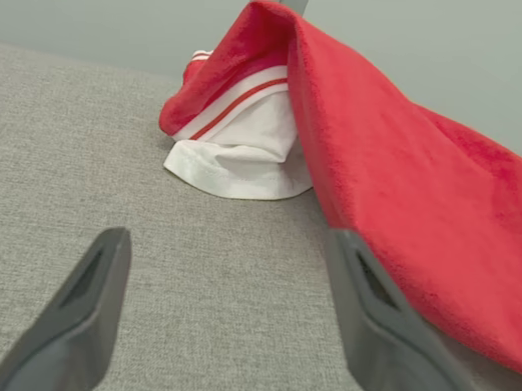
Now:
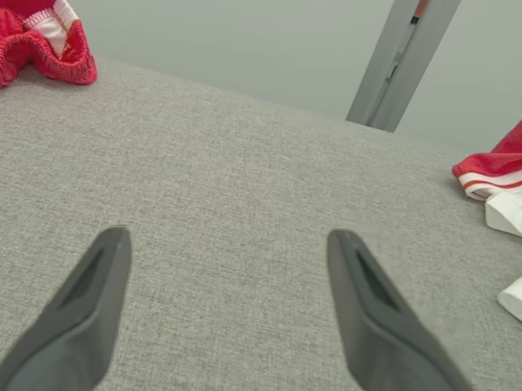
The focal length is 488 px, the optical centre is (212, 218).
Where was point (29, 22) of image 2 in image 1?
out of view
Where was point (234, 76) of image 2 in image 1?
[110, 52]
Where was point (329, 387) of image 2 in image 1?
[159, 319]
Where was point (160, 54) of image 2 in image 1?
[30, 33]
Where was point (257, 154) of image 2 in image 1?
[106, 116]
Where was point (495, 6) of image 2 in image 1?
out of view
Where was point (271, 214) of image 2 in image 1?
[113, 170]
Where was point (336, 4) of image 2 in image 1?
out of view
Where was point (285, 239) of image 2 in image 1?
[126, 191]
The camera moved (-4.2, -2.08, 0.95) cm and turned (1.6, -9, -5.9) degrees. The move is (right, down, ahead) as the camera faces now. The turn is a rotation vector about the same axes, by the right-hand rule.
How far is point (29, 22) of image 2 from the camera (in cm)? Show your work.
Match in image 1: out of view, so can't triangulate
Depth ≈ 35.1 cm
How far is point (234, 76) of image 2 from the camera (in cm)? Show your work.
Match in image 1: (110, 52)
Lens distortion: small
With the camera's turn undone = (110, 52) rotated by (-1.6, 9, 5.9) degrees = (205, 64)
Shift in x = 205 − 234 = -29 px
Pixels from centre = 205 − 212 = -7 px
Depth = (focal length × move right − pixels from centre × move ahead) ÷ shift = (488 × (-4.2) − (-7) × 0.95) ÷ (-29) = (-2049.6 − (-6.65)) ÷ (-29) = -2042.95 ÷ (-29) = 70.4 cm
